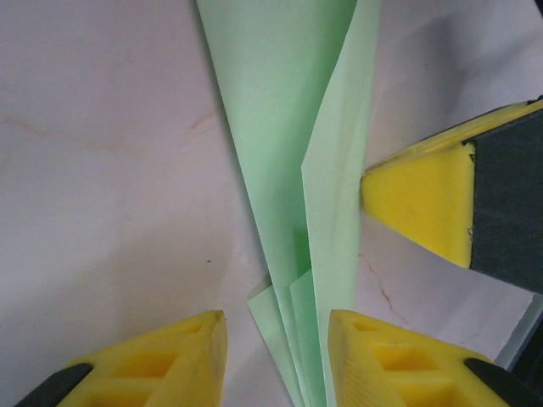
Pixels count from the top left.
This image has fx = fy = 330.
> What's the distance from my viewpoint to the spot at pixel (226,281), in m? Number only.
0.099
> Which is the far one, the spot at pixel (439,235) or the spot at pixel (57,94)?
spot at pixel (439,235)
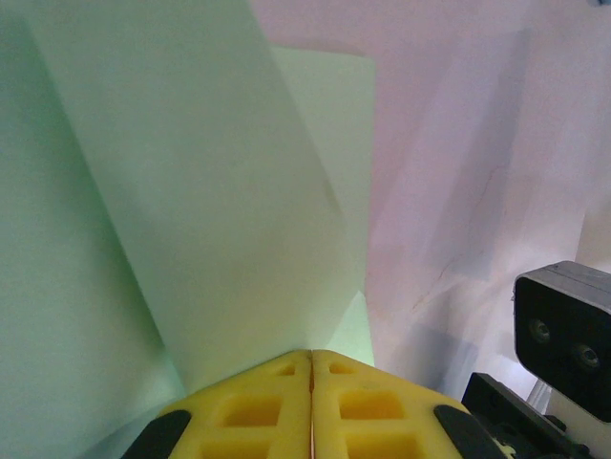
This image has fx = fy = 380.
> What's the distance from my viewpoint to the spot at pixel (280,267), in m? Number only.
0.084
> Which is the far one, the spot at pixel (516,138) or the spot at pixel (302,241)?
spot at pixel (516,138)
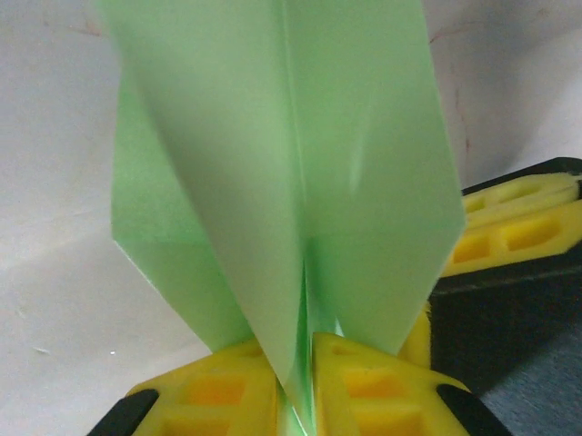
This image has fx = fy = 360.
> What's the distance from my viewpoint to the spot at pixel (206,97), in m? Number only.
0.085
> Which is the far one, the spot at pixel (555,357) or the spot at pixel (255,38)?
spot at pixel (255,38)
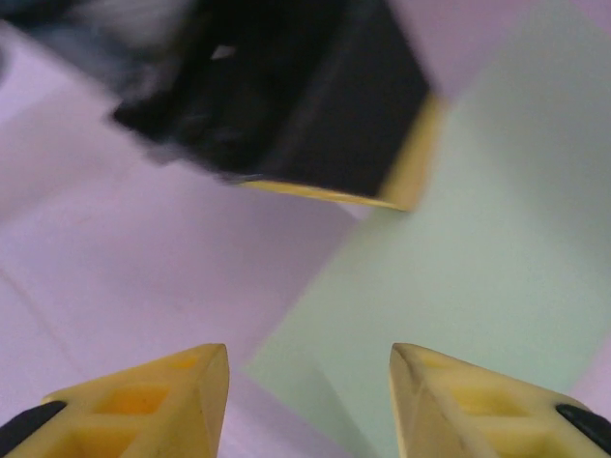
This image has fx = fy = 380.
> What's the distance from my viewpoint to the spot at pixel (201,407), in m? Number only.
0.075
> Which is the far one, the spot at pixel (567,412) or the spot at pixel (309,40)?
spot at pixel (309,40)
